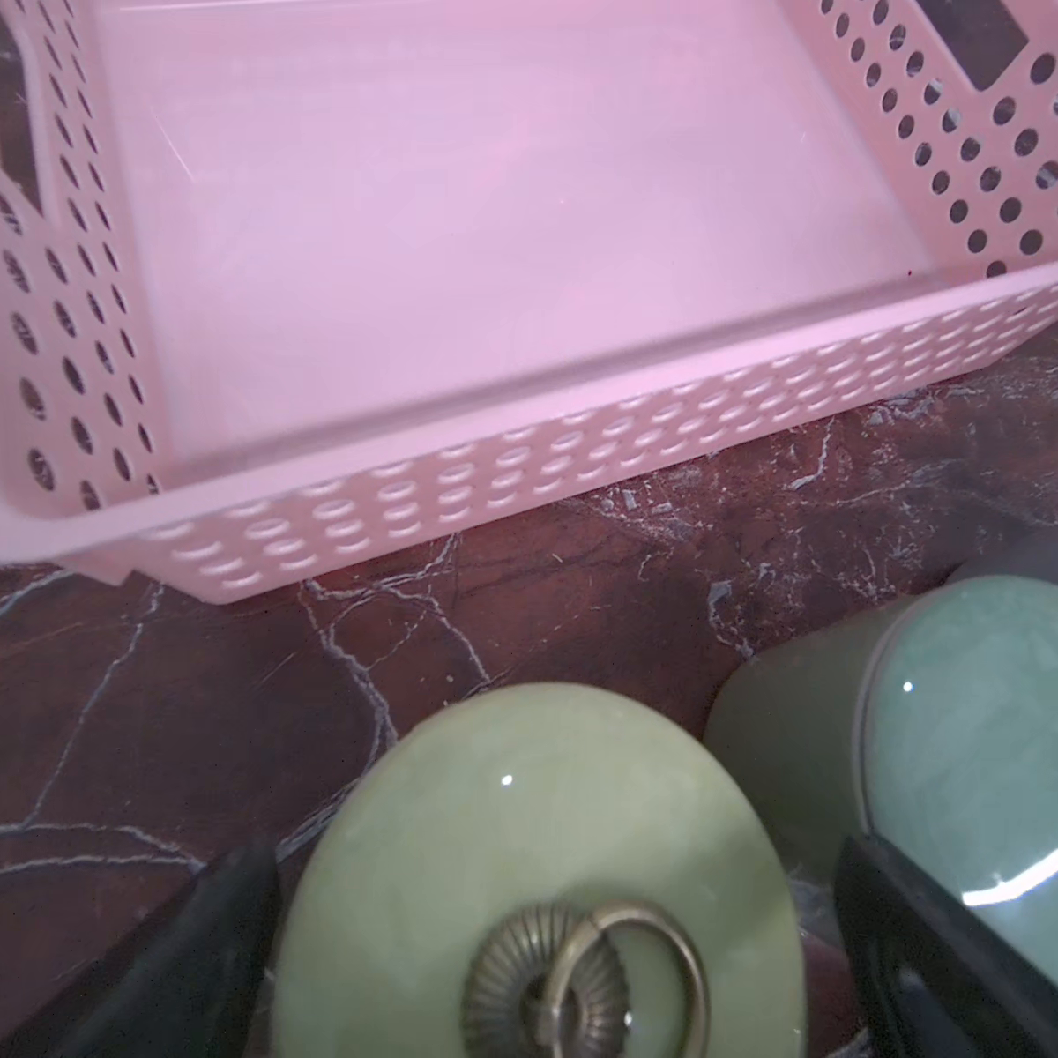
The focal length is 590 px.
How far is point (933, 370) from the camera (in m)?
0.227
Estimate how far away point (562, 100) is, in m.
0.259
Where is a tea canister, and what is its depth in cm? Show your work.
Pixel: (516, 807)
Edges: (305, 870), (783, 870)
Size in the image = 783 - 305 = 478 px
Real size ≈ 7.1 cm
Depth = focal length * real size / size in the image = 590 * 7.1 / 478 = 8.8 cm
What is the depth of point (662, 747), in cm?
9.3
